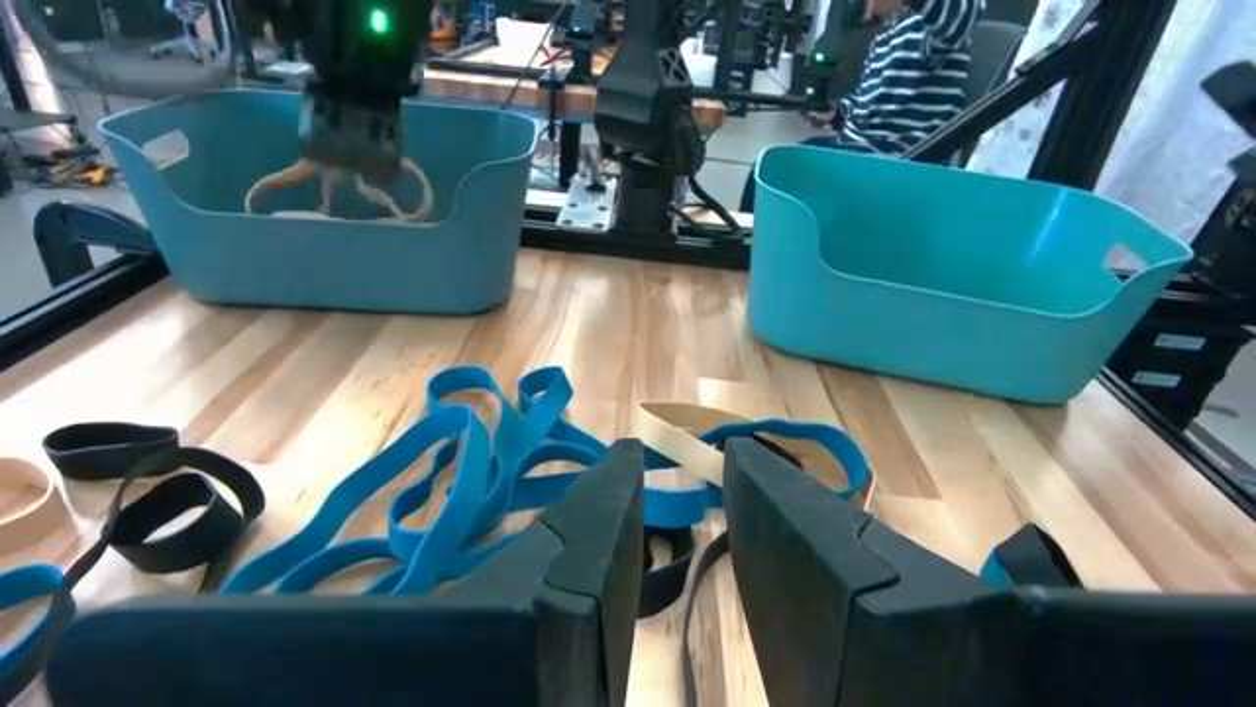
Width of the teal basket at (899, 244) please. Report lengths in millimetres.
about 242 millimetres
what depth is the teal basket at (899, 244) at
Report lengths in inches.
about 22.4 inches
